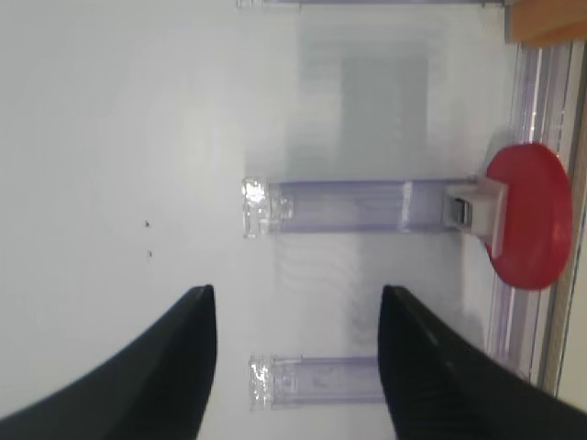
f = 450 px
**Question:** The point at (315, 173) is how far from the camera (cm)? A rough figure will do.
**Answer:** 28 cm

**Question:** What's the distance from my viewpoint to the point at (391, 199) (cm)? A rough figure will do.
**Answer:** 29 cm

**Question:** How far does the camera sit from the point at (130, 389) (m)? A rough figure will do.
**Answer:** 0.07 m

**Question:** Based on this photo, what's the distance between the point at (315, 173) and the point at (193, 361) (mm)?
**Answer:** 195 mm

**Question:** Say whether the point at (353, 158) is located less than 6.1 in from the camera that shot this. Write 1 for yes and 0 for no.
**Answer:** 0

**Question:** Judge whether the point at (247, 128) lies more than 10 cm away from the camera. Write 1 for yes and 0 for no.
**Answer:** 1

